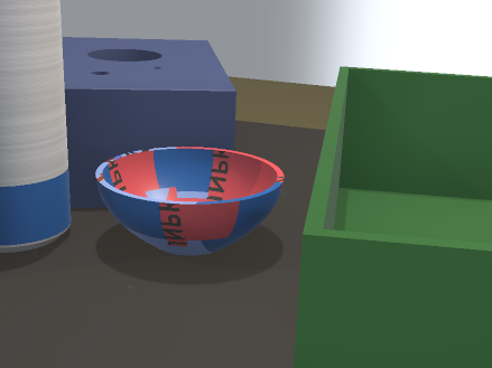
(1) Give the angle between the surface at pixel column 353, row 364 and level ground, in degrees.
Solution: About 90 degrees
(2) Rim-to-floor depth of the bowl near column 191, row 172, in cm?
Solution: About 3.0 cm
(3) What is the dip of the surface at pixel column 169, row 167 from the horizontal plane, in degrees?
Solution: About 69 degrees
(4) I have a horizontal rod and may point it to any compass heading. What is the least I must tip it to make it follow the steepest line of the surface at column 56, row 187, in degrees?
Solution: About 90 degrees
